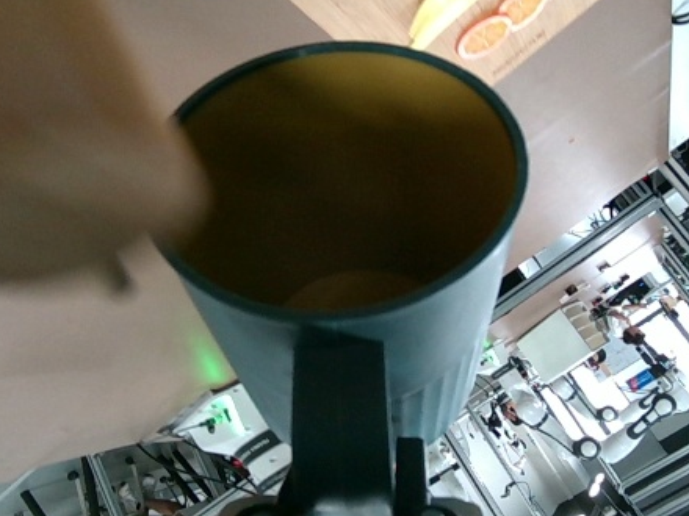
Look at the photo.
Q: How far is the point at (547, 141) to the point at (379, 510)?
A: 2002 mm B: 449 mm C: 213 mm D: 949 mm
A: D
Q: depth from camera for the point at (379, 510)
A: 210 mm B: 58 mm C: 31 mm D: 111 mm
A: D
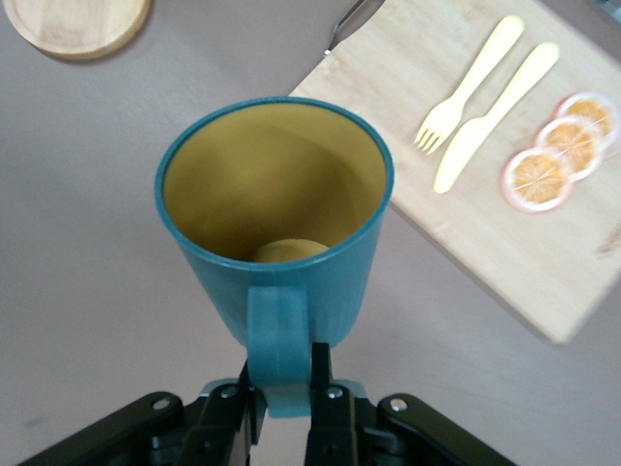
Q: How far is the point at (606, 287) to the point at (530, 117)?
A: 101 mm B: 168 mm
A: B
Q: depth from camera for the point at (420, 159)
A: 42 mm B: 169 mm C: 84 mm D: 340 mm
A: D
